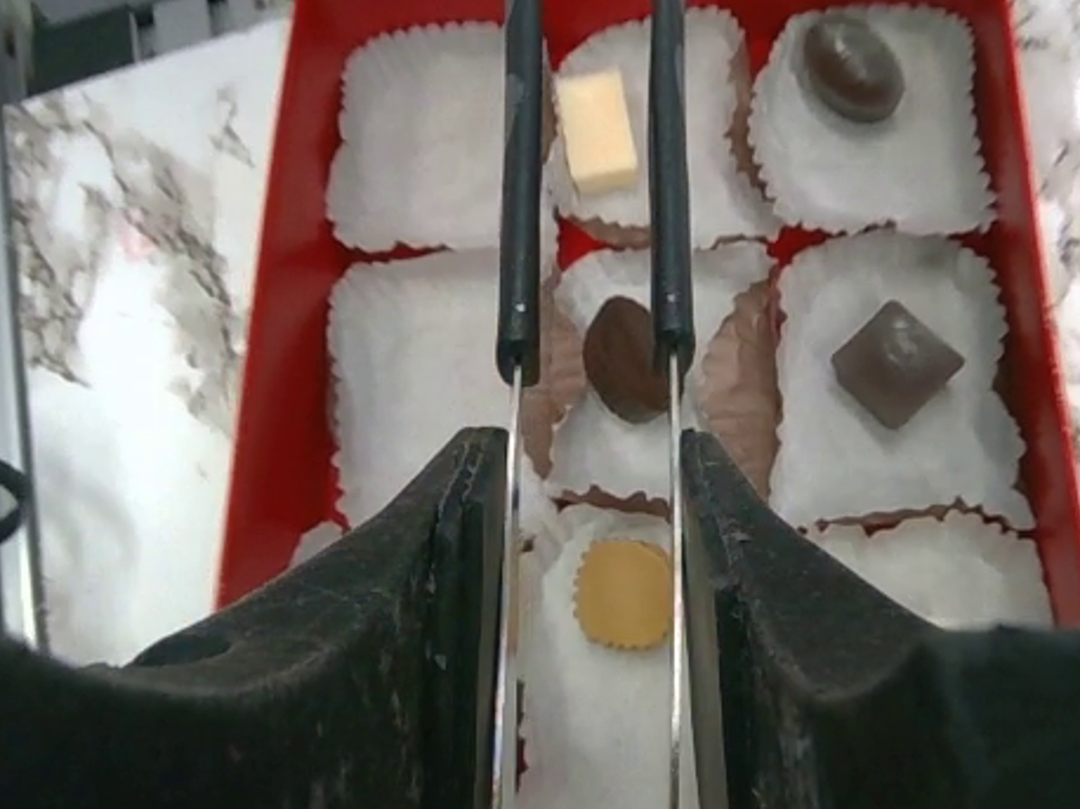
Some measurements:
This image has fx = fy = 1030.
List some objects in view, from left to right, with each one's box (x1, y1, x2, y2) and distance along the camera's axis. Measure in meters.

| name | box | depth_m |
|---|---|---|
| white paper liner | [328, 252, 512, 526] | 0.309 |
| white paper liner | [328, 21, 505, 250] | 0.315 |
| white paper liner | [545, 9, 781, 248] | 0.303 |
| white paper liner | [547, 241, 771, 500] | 0.288 |
| white chocolate candy | [557, 68, 639, 196] | 0.313 |
| round tan candy | [575, 538, 672, 651] | 0.266 |
| brown chocolate candy | [582, 297, 670, 425] | 0.291 |
| white paper liner | [750, 5, 995, 234] | 0.305 |
| white paper liner | [771, 231, 1033, 531] | 0.282 |
| brown chocolate candy | [799, 14, 906, 125] | 0.310 |
| white paper liner | [811, 512, 1052, 627] | 0.264 |
| brown chocolate candy | [832, 302, 964, 429] | 0.278 |

